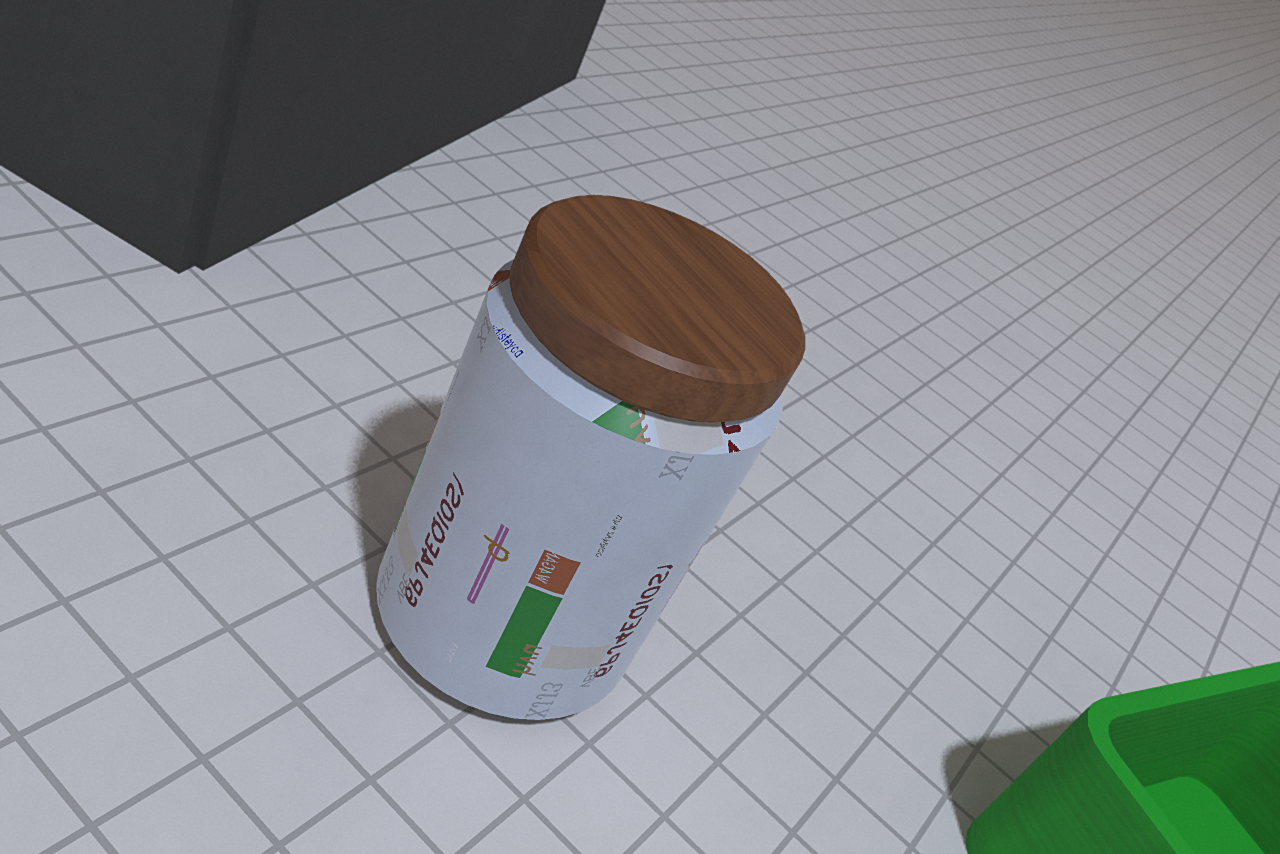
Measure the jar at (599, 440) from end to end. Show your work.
True size ≈ 13.7 cm
Edges: (493, 713), (686, 218)
Apparent size = √((686 − 493)² + (713 − 218)²) = 531 px
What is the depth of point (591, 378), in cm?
24.5
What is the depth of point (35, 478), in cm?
31.0
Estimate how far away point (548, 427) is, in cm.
25.2
